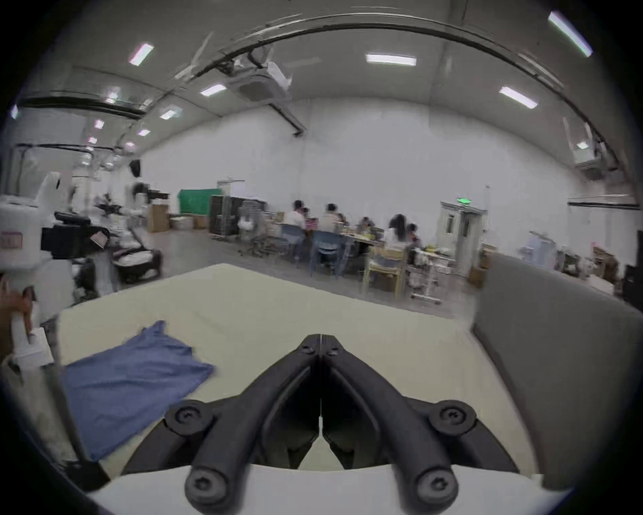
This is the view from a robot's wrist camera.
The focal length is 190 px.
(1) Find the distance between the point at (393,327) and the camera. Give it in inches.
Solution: Around 37.3 in
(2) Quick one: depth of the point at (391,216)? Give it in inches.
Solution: Around 213.7 in
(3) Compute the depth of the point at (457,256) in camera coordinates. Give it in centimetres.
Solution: Around 525.2 cm
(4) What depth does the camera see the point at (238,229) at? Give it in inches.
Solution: Around 214.6 in
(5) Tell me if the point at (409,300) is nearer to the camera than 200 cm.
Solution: No
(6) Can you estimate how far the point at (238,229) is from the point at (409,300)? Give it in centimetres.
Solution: Around 496.3 cm
